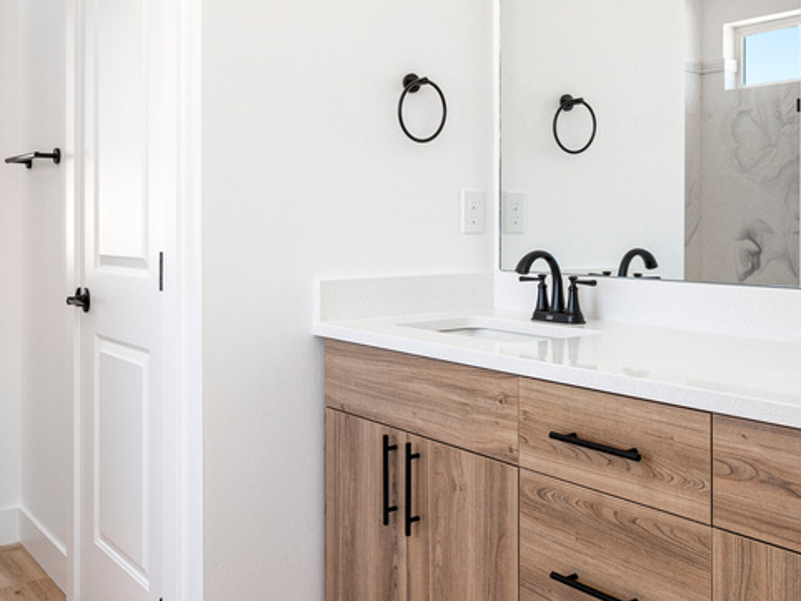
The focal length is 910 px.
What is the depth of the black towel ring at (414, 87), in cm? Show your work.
Edge pixels: (422, 75), (422, 144)
Actual size ≈ 16.8 cm
Size in pixels = 144 - 75 = 69 px
Distance from the camera = focal length · actual size / size in pixels = 910 · 16.8 / 69 = 221.6 cm
